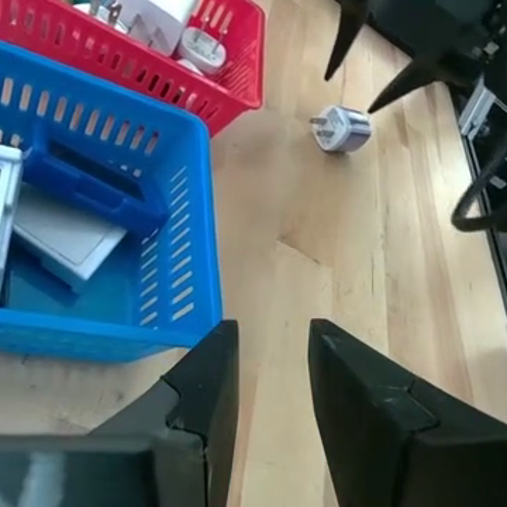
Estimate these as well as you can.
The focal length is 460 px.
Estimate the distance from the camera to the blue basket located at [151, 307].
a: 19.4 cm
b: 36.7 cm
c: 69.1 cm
a
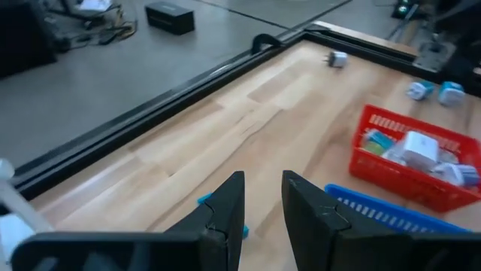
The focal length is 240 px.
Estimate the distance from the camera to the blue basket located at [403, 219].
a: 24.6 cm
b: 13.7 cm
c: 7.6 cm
a
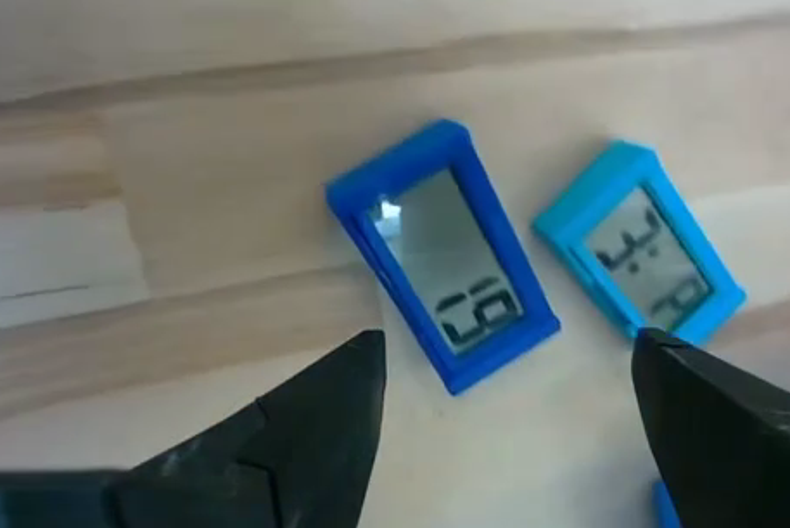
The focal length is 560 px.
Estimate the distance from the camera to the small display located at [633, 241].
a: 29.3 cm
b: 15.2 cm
b
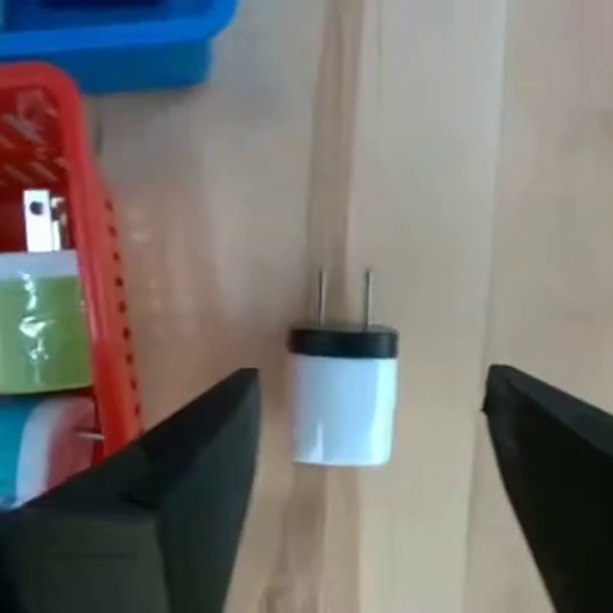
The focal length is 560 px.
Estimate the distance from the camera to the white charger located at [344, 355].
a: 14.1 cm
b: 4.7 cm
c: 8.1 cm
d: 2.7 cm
a
